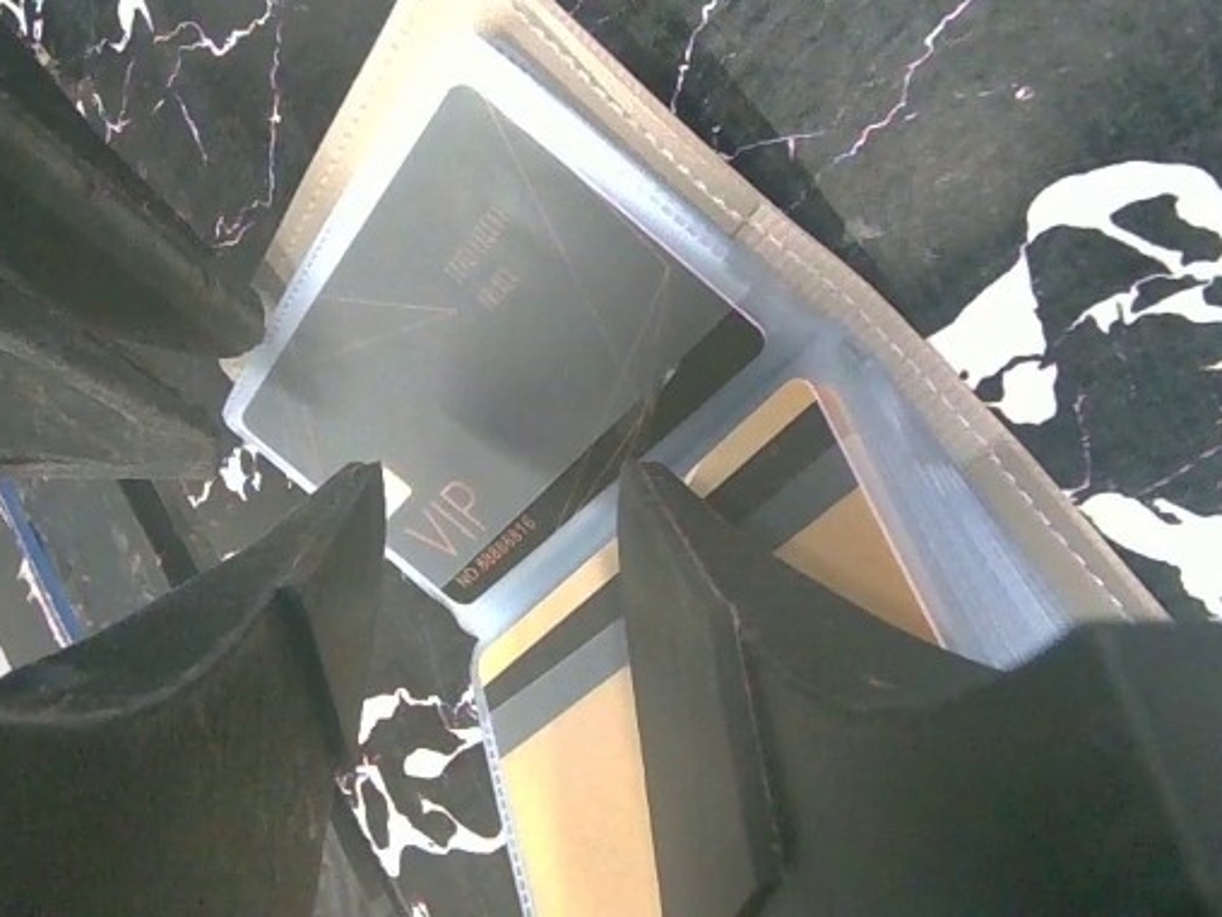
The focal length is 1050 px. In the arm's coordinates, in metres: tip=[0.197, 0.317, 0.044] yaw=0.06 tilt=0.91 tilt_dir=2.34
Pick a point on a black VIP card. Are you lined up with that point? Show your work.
Black VIP card: pixel (508, 345)
Going straight down, the gripper lands at: (521, 448)
Gap right in the image ≈ 0.000 m
Gap up in the image ≈ 0.017 m
Image right, in the arm's axes = (cos(yaw), sin(yaw)) = (cos(0.06), sin(0.06)) = (0.998, 0.060)
Image up, in the arm's axes = (-sin(yaw), cos(yaw)) = (-0.060, 0.998)
Move = gap right * image right + gap up * image up = 0.000 * (0.998, 0.060) + 0.017 * (-0.060, 0.998) = (-0.001, 0.017) m
Target = tip + move = (0.197, 0.317) + (-0.001, 0.017) = (0.196, 0.334) m
Length of the move = sqrt((-0.001)^2 + 0.017^2) = 0.017 m
Lined up (within 0.02 m)? 0.017 < 0.02, so yes
